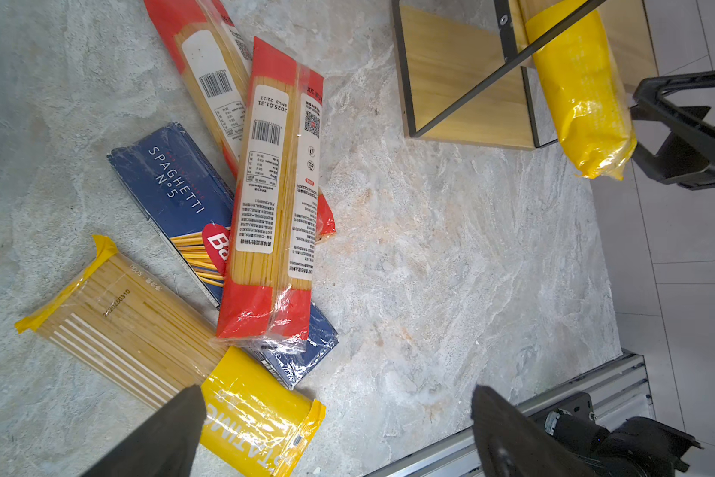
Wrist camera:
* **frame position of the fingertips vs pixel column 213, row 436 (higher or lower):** higher
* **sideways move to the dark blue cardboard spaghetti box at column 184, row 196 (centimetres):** 14.8 left
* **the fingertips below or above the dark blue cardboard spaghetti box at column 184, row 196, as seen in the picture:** below
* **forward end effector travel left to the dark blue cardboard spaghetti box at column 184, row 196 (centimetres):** 19.3
